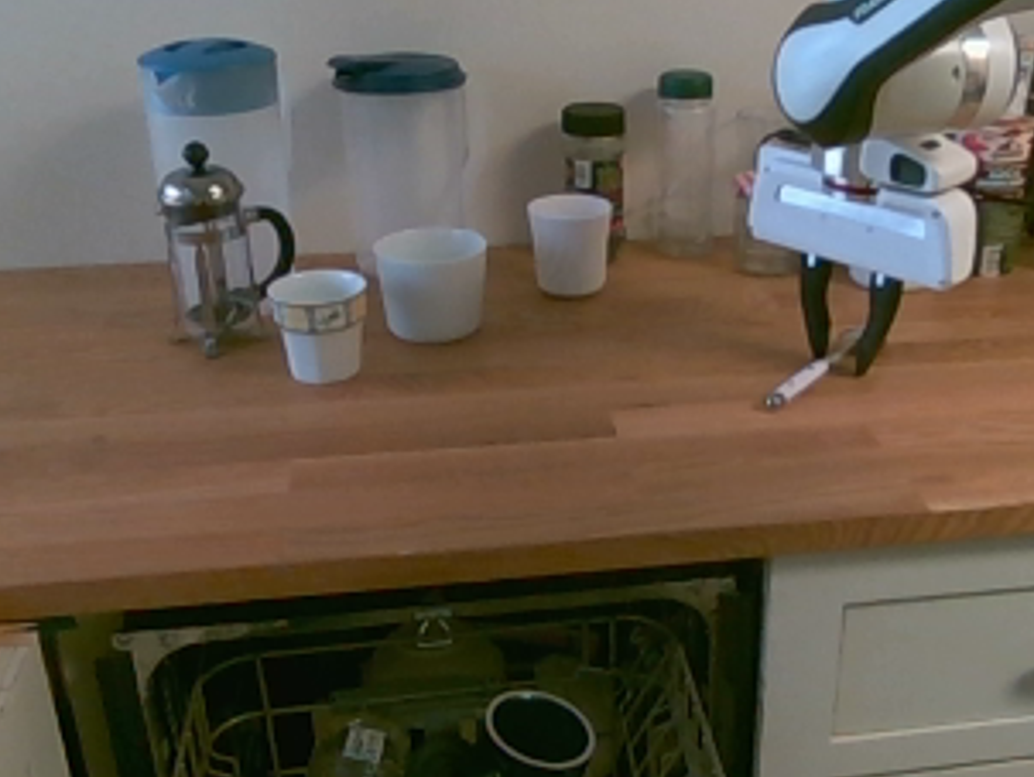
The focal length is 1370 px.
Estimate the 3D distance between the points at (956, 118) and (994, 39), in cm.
5.8
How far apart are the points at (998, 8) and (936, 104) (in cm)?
13.7
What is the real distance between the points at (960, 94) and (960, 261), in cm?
15.6
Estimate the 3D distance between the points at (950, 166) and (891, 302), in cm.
12.8
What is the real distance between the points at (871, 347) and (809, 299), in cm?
7.0
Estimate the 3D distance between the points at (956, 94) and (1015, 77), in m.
0.049
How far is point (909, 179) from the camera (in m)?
1.046
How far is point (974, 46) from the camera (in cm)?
95.0
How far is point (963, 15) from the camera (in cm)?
82.6
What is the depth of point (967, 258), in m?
1.075
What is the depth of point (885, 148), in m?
1.050
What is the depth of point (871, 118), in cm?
93.7
